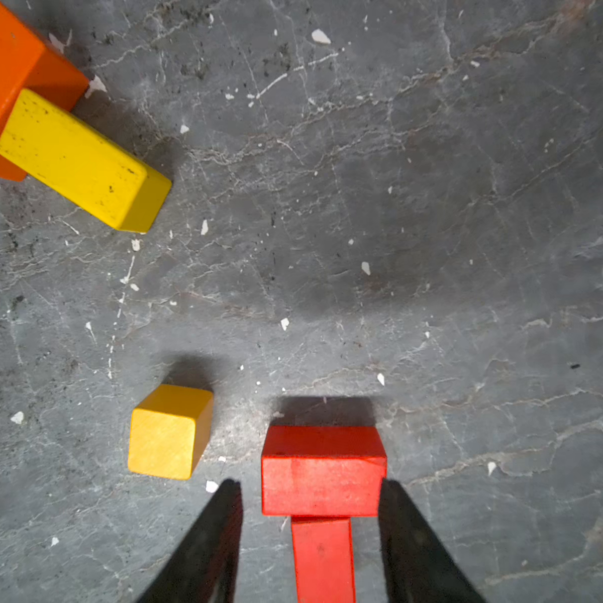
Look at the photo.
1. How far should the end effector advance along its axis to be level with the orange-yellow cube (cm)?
Roughly 5.1 centimeters
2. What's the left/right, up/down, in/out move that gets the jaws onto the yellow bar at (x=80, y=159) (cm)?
10.0 centimeters to the left, 7.5 centimeters up, 8.7 centimeters forward
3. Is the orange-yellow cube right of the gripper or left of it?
Left
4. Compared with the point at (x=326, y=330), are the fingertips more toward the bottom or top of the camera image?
Bottom
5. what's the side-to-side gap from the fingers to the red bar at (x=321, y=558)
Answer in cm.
0.1 centimeters to the right
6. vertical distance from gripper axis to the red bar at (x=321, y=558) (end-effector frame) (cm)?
9.1 centimeters down
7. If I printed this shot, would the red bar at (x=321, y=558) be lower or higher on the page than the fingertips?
Lower
